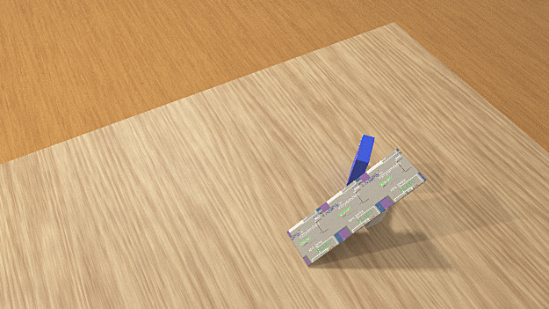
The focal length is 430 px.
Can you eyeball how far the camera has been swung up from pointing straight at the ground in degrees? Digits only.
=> 37
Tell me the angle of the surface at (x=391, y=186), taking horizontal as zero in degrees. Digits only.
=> 31
